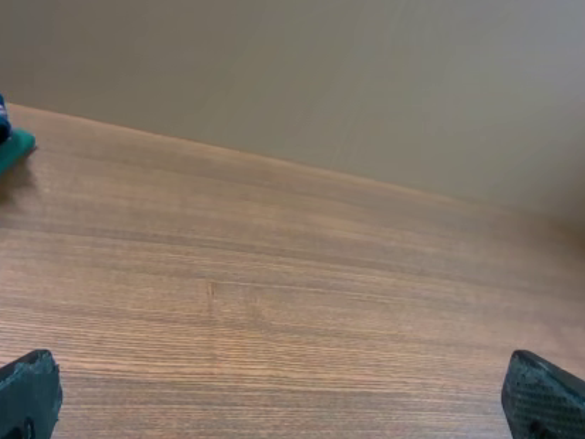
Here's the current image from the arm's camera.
Report the depth difference of the point at x=244, y=159 with respect to the point at x=234, y=237.
158mm
From the camera, how far is the point at x=336, y=94?
606mm
The point at x=544, y=346 is how far from the camera?
463mm
How far off is the point at x=401, y=13 from whoever took this picture?
562mm
what is distance between the point at x=401, y=13 and the point at x=544, y=346
411mm
At what distance from the camera does the point at x=451, y=252 appear?
573mm
Length of the straight line joining the point at x=451, y=252 and the point at x=336, y=94?
251mm
Find the distance between the point at x=330, y=254 and the camera.
479mm
